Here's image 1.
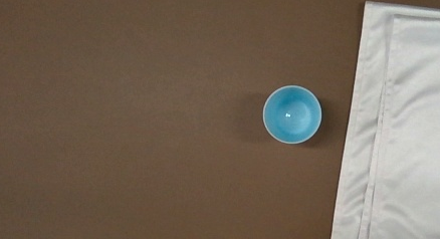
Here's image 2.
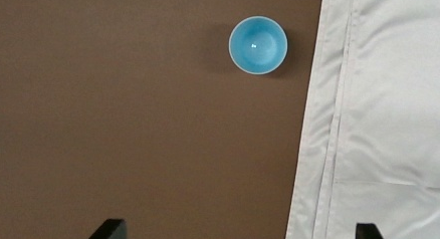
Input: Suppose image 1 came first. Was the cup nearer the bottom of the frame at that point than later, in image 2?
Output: yes
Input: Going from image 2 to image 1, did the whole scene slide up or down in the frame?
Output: down
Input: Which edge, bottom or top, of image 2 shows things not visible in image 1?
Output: bottom
